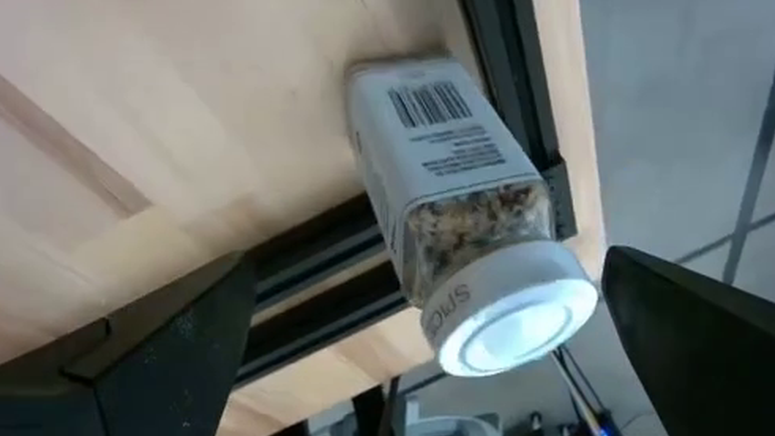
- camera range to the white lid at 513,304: 129 mm.
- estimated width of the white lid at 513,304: 42 mm.
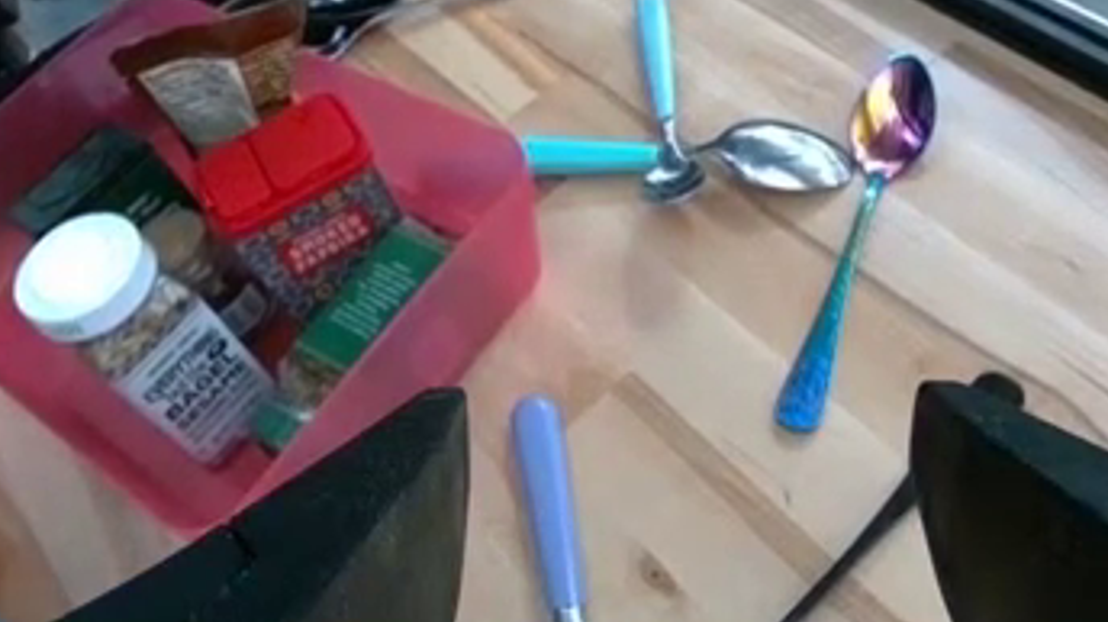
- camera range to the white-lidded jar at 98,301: 338 mm.
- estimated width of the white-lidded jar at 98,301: 39 mm.
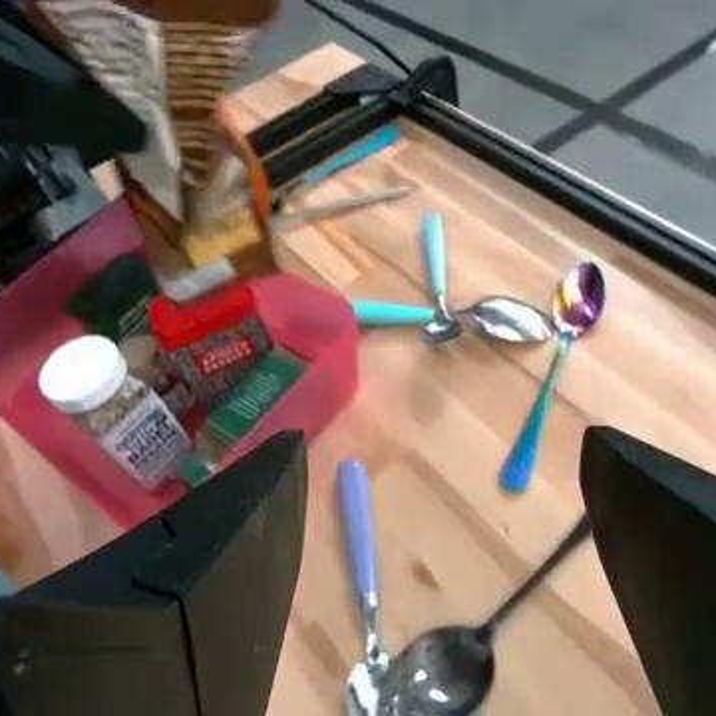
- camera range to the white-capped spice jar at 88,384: 343 mm.
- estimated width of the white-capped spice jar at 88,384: 38 mm.
